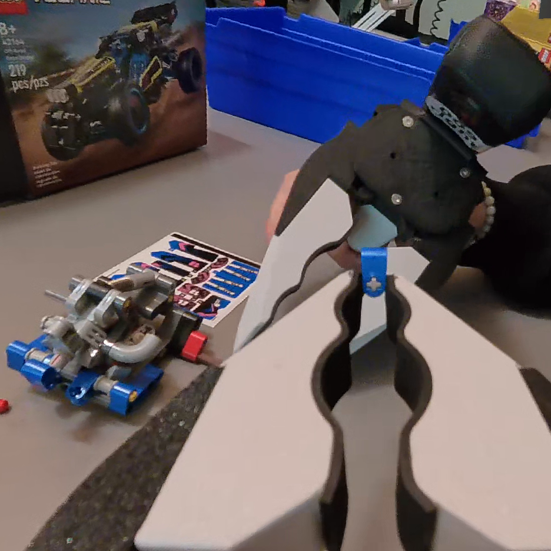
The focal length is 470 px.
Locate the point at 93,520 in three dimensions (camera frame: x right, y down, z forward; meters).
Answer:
(-0.025, 0.035, 0.071)

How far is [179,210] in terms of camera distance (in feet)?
1.365

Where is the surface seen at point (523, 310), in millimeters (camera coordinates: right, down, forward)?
(193, 27, 338)

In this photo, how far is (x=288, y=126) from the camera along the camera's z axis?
0.607 m

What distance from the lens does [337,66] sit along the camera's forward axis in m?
0.537

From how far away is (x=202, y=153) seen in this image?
1.714 ft

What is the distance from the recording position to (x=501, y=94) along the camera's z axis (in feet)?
0.560

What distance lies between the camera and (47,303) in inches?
11.97

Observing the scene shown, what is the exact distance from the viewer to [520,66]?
167 millimetres

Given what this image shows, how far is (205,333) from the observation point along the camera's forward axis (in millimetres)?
291

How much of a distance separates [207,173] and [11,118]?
15.7cm

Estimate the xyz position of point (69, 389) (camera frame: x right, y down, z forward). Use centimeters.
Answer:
(-8.5, 5.1, 22.3)

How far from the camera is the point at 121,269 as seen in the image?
1.112 ft
